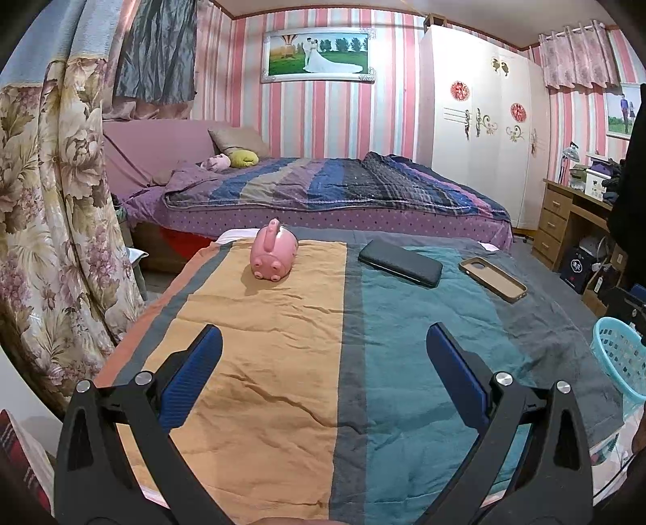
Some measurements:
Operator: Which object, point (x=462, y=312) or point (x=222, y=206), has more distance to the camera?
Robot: Point (x=222, y=206)
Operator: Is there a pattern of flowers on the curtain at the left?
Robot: Yes, the curtain has a floral pattern.
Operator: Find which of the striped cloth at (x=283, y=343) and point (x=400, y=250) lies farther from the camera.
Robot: Point (x=400, y=250)
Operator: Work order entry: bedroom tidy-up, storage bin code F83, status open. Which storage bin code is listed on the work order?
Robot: The storage bin code listed is F83.
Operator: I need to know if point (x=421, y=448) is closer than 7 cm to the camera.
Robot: No
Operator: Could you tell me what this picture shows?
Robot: A wide-angle view of a bedroom with striped wallpaper, where two dark gripper arms with blue pads reach over a colour-blocked cloth holding a pink piggy bank, a dark wallet-like item and a tan-and-black phone-case-shaped item, with a bed and a white wardrobe behind.
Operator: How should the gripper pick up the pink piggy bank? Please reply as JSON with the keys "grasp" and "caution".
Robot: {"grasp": "close the two pads gently around the sides of its rounded body", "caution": "use light force and lift slowly, since it is smooth and may be breakable"}
